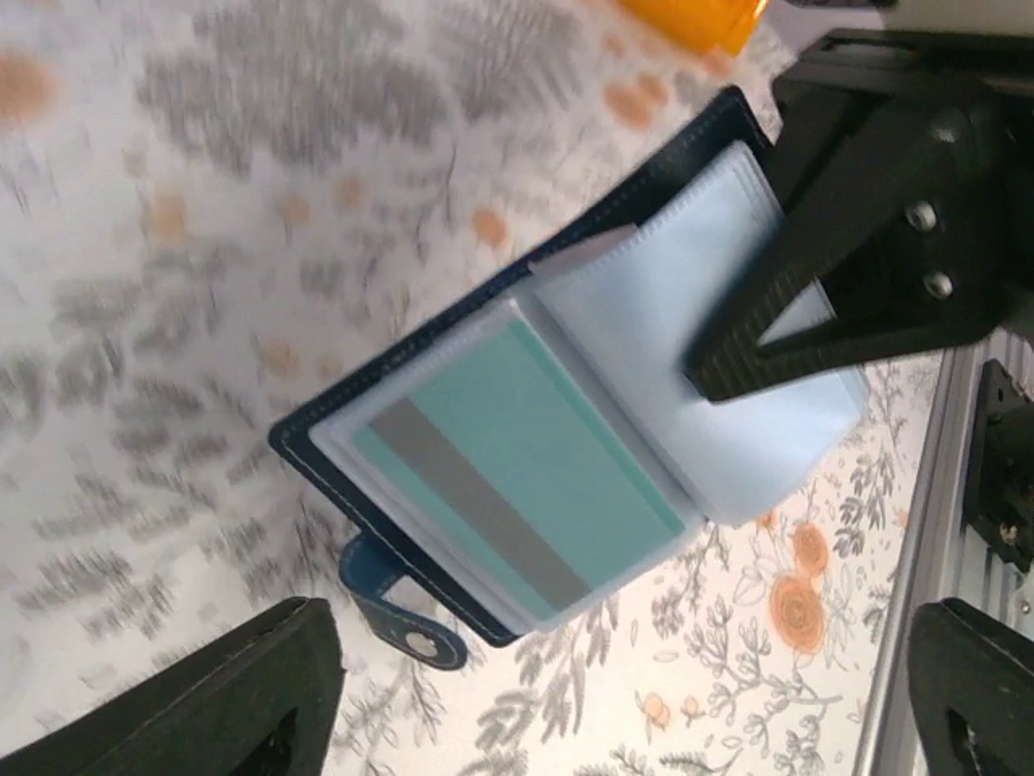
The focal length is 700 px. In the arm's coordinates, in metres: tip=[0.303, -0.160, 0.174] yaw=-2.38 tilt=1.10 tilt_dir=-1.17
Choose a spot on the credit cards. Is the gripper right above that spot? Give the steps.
Credit cards: at (516, 469)
Where the gripper would land: (320, 735)
Offset right in the picture ≈ 0.016 m
Offset up in the picture ≈ 0.058 m
Picture right, in the arm's axes = (cos(yaw), sin(yaw)) = (cos(-2.38), sin(-2.38)) = (-0.724, -0.690)
Picture up, in the arm's axes = (-sin(yaw), cos(yaw)) = (0.690, -0.724)
Move = offset right * picture right + offset up * picture up = 0.016 * (-0.724, -0.690) + 0.058 * (0.690, -0.724) = (0.028, -0.053) m
New position = tip + move = (0.303, -0.160) + (0.028, -0.053) = (0.331, -0.213) m
Distance to move = sqrt(0.028^2 + (-0.053)^2) = 0.060 m
Lined up (within 0.02 m)? 0.060 >= 0.02, so no
